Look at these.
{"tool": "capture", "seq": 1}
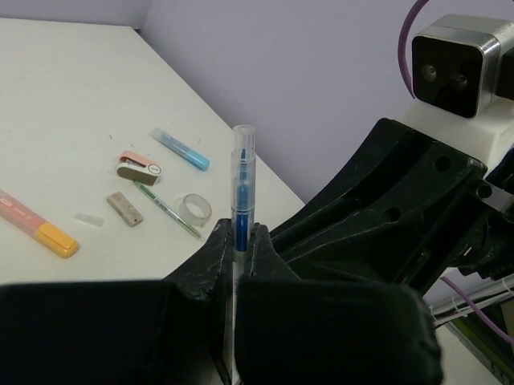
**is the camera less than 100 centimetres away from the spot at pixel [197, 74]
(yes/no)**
Yes.

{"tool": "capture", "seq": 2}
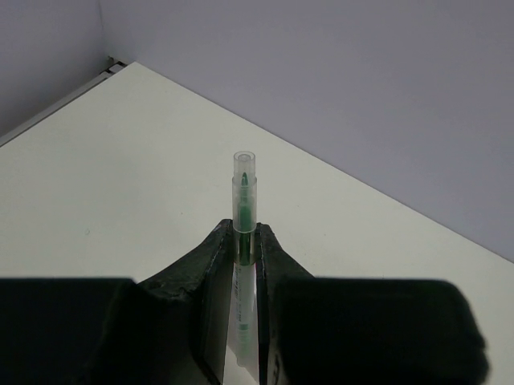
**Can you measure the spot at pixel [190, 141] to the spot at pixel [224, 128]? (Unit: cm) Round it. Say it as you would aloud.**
Six centimetres.

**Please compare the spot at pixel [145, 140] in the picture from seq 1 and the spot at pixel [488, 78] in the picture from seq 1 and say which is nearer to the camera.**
The spot at pixel [488, 78] in the picture from seq 1.

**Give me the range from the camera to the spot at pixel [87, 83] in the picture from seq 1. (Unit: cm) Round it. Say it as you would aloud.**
Fifty-six centimetres.

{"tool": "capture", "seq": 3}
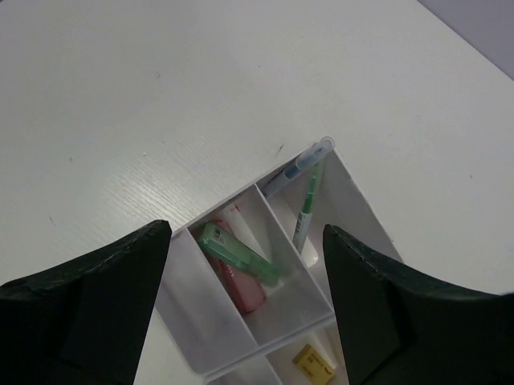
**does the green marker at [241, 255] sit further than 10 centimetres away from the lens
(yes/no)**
Yes.

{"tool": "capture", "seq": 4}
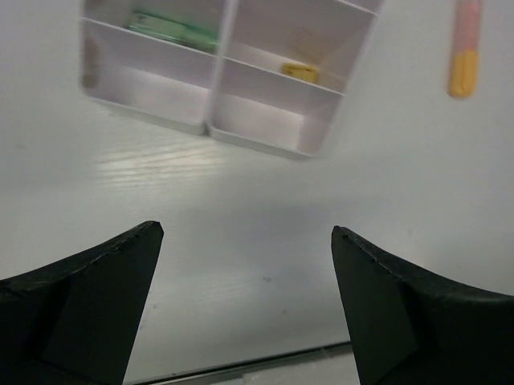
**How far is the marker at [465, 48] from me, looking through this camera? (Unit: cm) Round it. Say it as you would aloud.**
Thirty-two centimetres.

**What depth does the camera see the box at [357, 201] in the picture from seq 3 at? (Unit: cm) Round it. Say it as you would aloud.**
Nineteen centimetres.

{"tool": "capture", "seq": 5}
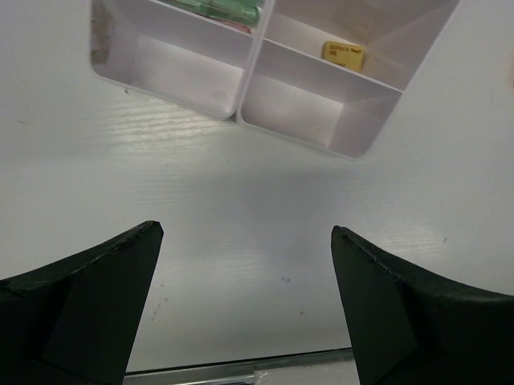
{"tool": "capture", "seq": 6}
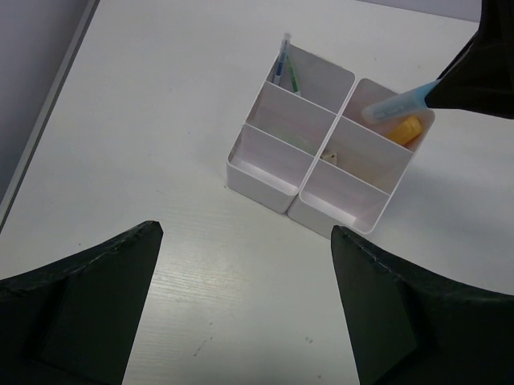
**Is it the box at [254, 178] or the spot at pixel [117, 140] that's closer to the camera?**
The box at [254, 178].

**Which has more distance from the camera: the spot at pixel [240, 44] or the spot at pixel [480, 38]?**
The spot at pixel [240, 44].

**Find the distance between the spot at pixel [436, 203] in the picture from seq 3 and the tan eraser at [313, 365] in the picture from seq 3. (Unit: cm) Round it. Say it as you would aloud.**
Twenty-two centimetres.

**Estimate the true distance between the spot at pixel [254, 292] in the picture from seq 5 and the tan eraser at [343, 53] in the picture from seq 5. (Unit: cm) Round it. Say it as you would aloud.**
Twenty-three centimetres.

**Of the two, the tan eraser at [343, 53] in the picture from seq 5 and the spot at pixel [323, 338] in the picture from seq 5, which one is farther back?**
The spot at pixel [323, 338] in the picture from seq 5.

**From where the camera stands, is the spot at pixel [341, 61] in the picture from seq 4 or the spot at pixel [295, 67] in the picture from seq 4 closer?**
The spot at pixel [341, 61] in the picture from seq 4.

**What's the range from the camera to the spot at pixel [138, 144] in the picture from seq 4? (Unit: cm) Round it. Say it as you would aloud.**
Thirty centimetres.

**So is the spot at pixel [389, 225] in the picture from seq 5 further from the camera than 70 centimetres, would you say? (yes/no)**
No.

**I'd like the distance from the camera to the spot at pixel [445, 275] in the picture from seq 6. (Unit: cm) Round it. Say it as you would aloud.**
Forty-two centimetres.

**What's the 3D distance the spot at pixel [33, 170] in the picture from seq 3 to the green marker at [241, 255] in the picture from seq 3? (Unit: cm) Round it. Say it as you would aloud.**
Twenty centimetres.

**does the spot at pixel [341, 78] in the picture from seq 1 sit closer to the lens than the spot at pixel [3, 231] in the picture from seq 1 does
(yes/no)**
No.

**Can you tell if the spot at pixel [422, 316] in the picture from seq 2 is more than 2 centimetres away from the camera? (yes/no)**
Yes.

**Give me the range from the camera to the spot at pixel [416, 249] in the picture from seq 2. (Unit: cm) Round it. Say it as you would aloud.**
Forty-five centimetres.

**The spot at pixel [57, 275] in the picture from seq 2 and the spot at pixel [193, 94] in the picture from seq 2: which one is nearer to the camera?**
The spot at pixel [57, 275] in the picture from seq 2.

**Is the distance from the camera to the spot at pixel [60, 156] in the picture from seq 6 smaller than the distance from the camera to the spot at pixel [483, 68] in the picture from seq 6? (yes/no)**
No.

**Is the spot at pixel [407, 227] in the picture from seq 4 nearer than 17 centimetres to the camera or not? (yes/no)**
No.

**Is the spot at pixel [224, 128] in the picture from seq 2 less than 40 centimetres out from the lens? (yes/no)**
No.

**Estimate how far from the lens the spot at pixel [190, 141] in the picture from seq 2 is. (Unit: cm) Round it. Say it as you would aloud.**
Forty-six centimetres.

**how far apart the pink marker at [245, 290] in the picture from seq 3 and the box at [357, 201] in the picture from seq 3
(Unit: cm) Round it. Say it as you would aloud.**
Fourteen centimetres.

